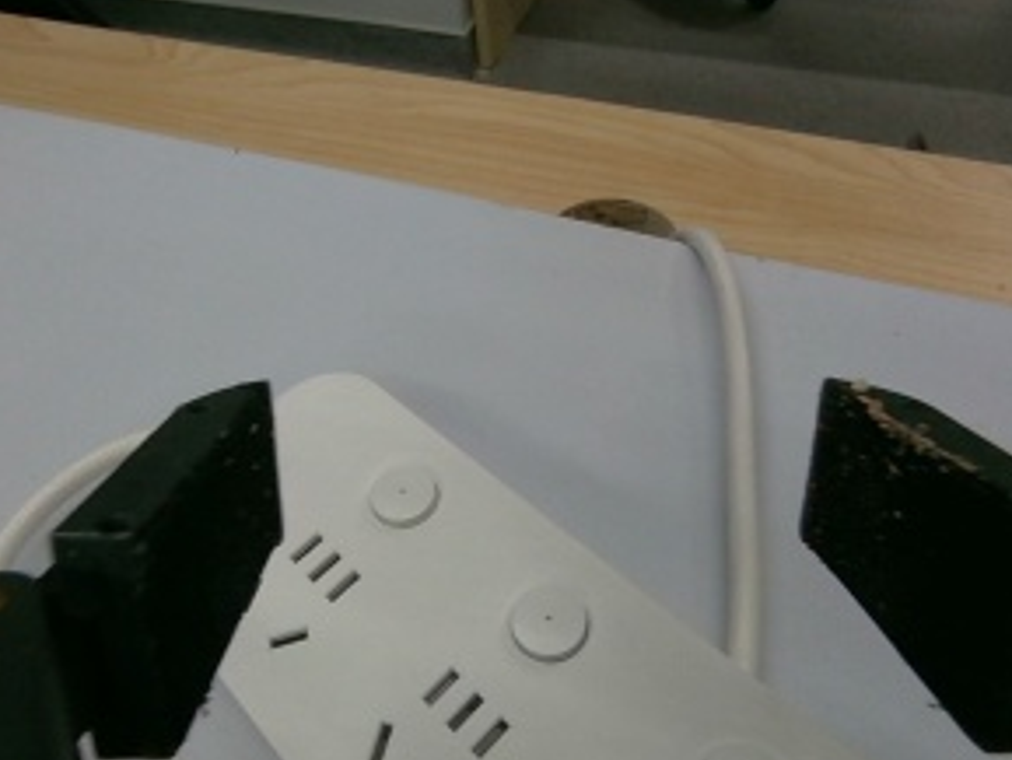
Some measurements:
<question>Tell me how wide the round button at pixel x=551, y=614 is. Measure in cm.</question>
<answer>1.4</answer>
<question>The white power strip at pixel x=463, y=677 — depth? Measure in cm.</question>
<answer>13.7</answer>
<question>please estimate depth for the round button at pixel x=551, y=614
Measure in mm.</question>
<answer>141</answer>
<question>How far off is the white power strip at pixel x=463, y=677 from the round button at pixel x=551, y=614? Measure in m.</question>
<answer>0.020</answer>
